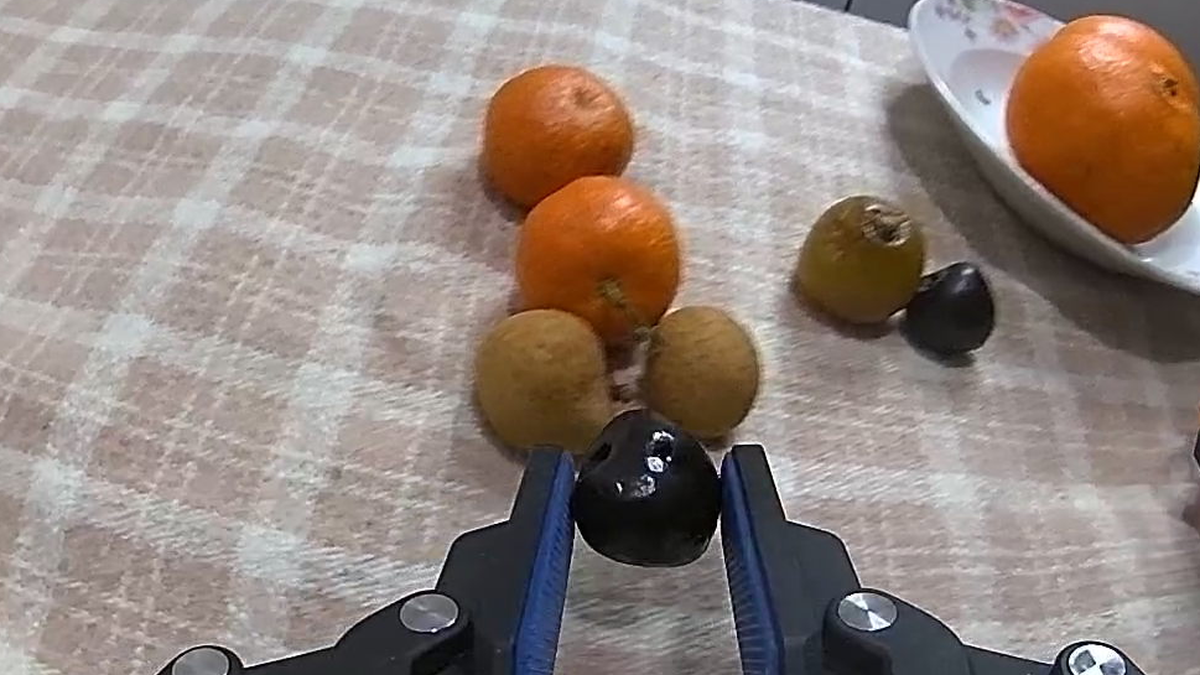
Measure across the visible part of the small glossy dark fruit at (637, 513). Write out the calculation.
Real size ~ 2.3 cm
Endpoints: (608, 559), (689, 436)
Size in pixels = sqrt((689 - 608)**2 + (559 - 436)**2) = 147 px
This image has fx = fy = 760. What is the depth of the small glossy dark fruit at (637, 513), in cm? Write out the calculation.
Depth = focal length * real size / size in pixels = 760 * 2.3 / 147 = 11.9 cm
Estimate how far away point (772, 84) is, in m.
0.27
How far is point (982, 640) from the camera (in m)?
0.14
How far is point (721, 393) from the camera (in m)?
0.15
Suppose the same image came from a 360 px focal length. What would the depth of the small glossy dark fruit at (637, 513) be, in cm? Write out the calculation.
Depth = focal length * real size / size in pixels = 360 * 2.3 / 147 = 5.6 cm
